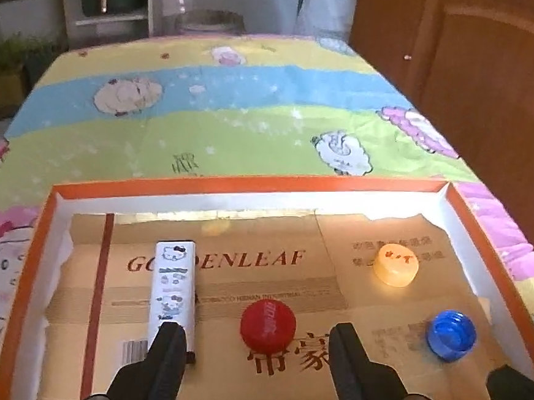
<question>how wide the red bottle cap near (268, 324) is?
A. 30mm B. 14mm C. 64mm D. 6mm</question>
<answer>A</answer>
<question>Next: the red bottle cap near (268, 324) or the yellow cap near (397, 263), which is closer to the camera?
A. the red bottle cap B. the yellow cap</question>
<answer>A</answer>
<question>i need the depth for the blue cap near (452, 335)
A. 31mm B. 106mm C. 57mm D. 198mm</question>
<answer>D</answer>
